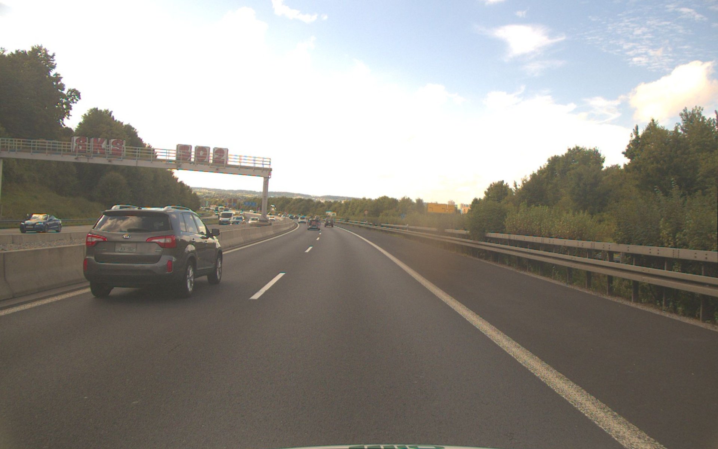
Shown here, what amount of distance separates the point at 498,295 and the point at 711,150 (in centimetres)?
4985

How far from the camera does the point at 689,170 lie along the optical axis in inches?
1933

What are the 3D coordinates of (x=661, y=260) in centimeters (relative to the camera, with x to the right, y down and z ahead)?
(647, 83, 1316)

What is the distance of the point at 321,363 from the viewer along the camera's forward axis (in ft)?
21.8

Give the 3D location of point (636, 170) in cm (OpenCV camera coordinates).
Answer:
(2329, -413, 5173)

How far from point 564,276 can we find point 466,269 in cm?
306

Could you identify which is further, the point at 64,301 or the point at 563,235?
the point at 563,235

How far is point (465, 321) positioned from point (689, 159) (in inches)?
1844

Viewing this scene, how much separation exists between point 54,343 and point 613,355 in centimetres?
675

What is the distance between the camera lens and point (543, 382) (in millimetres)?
5782

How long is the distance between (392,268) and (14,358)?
1374cm

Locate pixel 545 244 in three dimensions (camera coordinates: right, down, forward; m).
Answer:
(6.32, 0.79, 21.08)

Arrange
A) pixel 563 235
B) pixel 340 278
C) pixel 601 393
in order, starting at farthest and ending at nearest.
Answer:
pixel 563 235 > pixel 340 278 > pixel 601 393

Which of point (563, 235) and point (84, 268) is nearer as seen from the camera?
point (84, 268)

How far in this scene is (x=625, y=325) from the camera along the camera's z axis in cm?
925

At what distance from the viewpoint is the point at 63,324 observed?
884 centimetres

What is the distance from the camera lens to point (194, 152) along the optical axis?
63796 millimetres

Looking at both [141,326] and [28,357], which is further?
[141,326]

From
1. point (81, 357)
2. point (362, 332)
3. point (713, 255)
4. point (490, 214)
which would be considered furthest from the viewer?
point (490, 214)

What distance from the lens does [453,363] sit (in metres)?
6.67

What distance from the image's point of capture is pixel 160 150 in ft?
208

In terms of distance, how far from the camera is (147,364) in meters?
6.48

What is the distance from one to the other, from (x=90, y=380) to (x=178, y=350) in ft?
4.75
